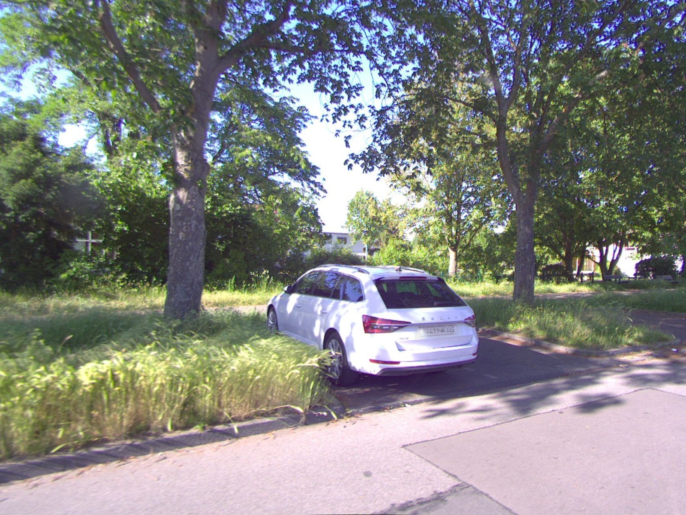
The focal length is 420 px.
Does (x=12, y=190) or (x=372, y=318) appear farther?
(x=12, y=190)

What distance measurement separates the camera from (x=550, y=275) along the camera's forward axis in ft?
82.6

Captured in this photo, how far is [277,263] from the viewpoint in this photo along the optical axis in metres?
17.0

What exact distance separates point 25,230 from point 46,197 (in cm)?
140

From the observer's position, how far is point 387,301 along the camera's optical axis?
489 cm

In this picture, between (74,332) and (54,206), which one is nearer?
(74,332)

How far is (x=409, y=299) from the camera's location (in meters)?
5.01

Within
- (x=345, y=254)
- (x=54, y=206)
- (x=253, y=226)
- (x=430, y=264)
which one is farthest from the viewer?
(x=430, y=264)

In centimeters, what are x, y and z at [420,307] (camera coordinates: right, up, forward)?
(93, -56, 497)

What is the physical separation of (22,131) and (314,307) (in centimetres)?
1390

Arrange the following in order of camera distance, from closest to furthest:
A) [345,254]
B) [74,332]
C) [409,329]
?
1. [409,329]
2. [74,332]
3. [345,254]

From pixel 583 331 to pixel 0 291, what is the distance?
15.5 meters

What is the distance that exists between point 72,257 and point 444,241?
1627cm

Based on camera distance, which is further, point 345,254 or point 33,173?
point 345,254

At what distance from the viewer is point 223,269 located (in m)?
15.7

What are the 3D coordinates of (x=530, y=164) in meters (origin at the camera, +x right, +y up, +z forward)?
(4.49, 2.13, 9.92)

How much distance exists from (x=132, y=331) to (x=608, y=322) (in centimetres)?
886

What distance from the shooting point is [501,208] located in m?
20.7

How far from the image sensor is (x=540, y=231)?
27732 millimetres

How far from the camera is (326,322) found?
5.66 metres

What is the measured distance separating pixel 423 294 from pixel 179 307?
375 cm

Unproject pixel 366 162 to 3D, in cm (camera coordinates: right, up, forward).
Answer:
(55, 209, 963)

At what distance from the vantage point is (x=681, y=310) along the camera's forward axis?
41.5ft
